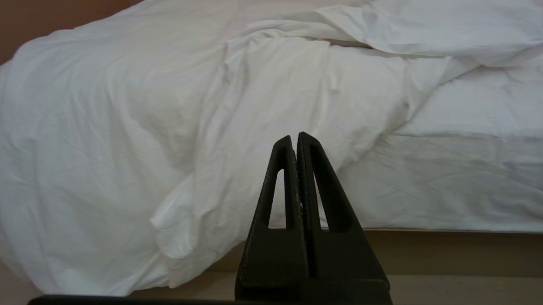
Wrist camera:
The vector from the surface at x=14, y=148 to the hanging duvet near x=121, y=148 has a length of 18.2 cm.
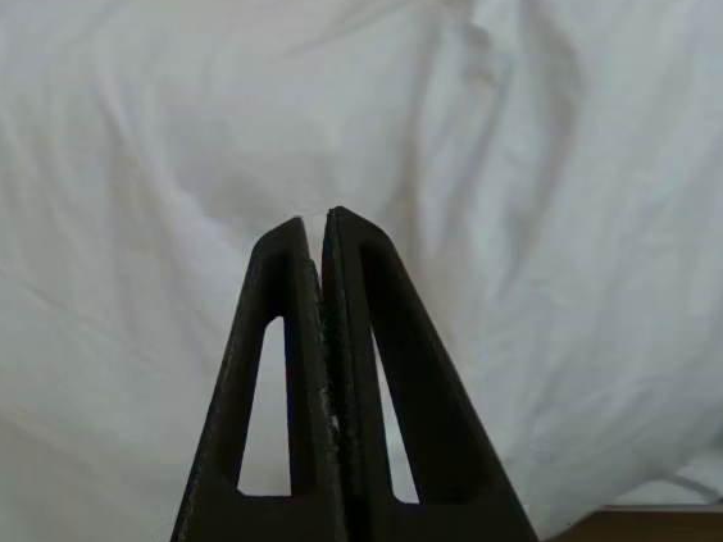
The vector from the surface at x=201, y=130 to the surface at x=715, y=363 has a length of 28.1 cm.
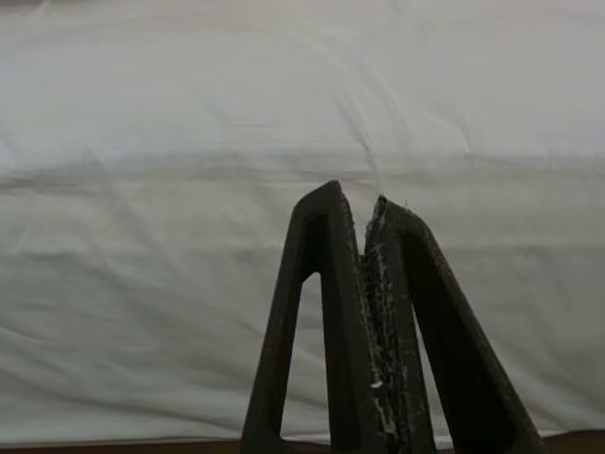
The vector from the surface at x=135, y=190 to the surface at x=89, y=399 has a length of 16.9 cm.
